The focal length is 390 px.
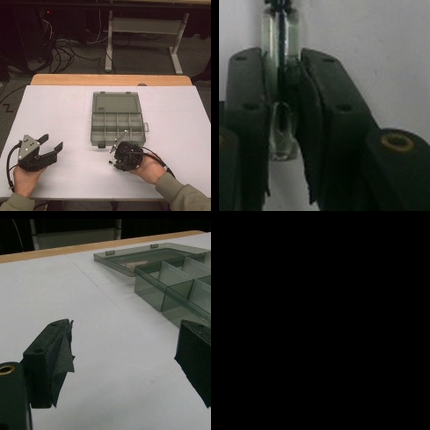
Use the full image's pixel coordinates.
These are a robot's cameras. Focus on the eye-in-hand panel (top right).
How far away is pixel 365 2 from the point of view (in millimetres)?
113

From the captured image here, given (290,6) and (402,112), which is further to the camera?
(402,112)

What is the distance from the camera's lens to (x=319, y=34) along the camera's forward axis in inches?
4.33

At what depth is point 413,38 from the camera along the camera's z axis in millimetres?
116

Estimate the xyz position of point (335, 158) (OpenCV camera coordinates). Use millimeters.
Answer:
(2, 10, 78)

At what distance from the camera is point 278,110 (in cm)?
9.4

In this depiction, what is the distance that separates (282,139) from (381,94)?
3.5 cm

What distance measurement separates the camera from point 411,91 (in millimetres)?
116

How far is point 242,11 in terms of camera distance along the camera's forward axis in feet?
0.351

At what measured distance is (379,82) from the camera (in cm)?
11.5

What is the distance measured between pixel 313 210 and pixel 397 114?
0.036 m

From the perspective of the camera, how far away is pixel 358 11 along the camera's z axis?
0.113 metres

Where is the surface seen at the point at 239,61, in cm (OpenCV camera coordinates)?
(-2.0, -1.1, 9.0)

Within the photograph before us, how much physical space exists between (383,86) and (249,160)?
0.052 meters

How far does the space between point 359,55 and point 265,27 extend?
0.103ft
